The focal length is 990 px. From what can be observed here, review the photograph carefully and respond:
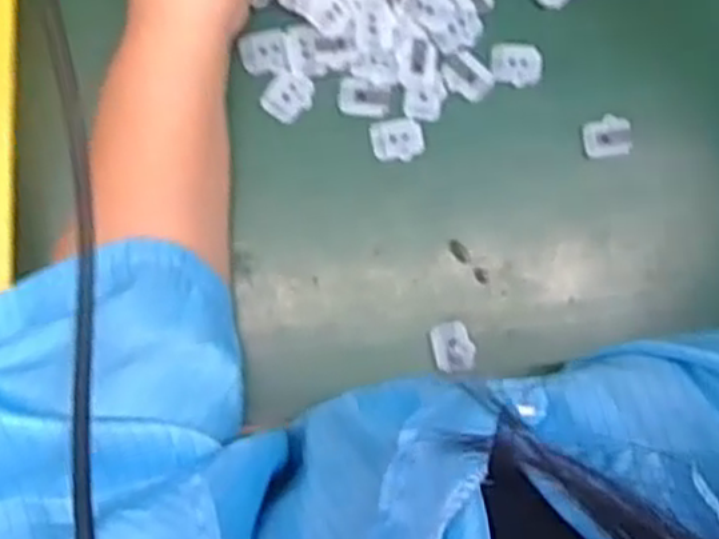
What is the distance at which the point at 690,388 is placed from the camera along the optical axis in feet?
1.01

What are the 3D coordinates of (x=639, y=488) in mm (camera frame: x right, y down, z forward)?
(76, 60, 264)

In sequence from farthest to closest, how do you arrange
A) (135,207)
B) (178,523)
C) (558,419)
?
(135,207) > (558,419) > (178,523)

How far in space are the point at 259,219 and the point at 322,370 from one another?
6.9cm

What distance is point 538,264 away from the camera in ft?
1.41

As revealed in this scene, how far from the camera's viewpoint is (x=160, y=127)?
0.38m

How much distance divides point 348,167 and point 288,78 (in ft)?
0.15

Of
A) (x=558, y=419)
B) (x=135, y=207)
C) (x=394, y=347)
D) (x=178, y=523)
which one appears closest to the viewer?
(x=178, y=523)

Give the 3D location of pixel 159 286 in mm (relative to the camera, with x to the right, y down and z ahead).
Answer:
(-71, 6, 359)

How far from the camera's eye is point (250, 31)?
16.77 inches

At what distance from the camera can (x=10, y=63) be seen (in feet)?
1.28

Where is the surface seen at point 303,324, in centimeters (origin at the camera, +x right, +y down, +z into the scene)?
(-2.4, 2.3, 42.1)

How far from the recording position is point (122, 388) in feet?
1.12

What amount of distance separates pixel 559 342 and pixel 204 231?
15.8 cm

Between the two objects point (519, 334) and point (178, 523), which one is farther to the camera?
point (519, 334)

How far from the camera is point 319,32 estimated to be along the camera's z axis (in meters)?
0.42

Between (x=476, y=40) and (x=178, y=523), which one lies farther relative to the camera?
(x=476, y=40)

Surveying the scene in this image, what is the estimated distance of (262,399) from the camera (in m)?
0.42

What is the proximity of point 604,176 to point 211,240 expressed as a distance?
175 millimetres

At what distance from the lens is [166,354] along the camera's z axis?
0.36 meters

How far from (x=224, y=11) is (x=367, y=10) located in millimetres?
68

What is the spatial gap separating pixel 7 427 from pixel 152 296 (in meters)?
0.07
